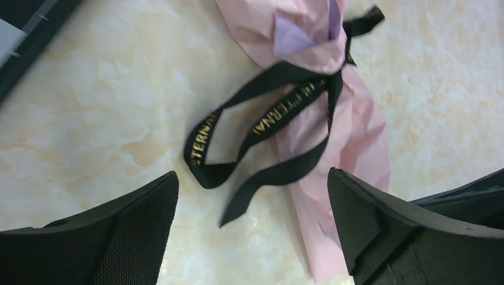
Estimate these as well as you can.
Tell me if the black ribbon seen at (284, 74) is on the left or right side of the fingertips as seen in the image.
right
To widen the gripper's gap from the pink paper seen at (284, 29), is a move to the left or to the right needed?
left
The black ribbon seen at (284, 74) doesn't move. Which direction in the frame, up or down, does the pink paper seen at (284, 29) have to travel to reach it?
down
